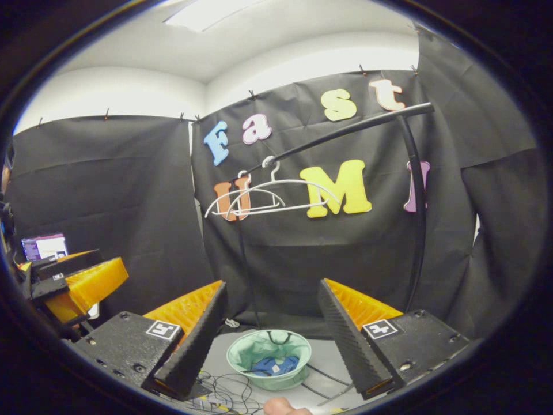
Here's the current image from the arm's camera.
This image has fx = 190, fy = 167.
Is the surface at (370, 233) more in the foreground than the surface at (269, 316)? (yes/no) -> yes
Is the surface at (366, 190) more in the foreground than the surface at (202, 150)? (yes/no) -> yes
Is the surface at (394, 230) more in the foreground than the surface at (190, 265)? (yes/no) -> yes
